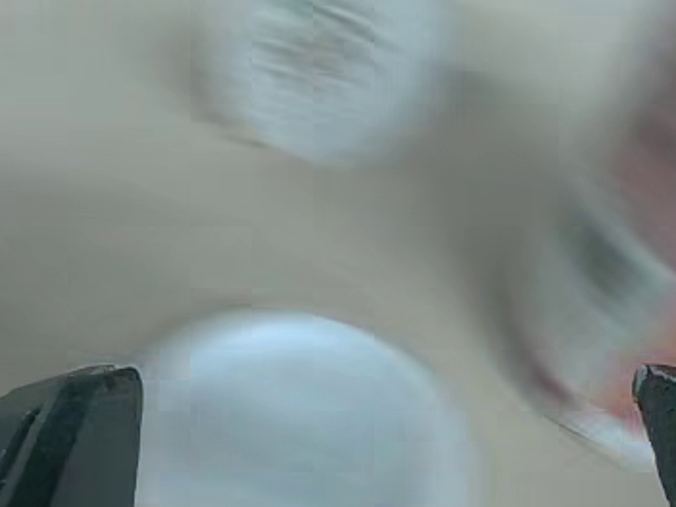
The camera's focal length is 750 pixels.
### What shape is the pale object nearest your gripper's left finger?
It looks round.

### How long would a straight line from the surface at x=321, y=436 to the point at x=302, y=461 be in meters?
0.007 metres.

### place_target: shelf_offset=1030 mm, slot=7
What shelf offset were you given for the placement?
1030 mm

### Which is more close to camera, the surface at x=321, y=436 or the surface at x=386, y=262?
The surface at x=321, y=436.

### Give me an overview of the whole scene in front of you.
The picture is blurred, with two whitish items on a beige surface, one at the top and a rounder one at the bottom. A red and white object with a dark patch sits on the right. The dark tips of your gripper show in the lower corners.

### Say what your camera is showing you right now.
A blurry view of a beige surface with a pale round object between the gripper's dark fingers, another whitish object at the top, and a red and white item on the right.

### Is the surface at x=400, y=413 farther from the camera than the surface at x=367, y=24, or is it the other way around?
The surface at x=367, y=24.

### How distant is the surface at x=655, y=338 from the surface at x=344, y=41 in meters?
0.121 metres.

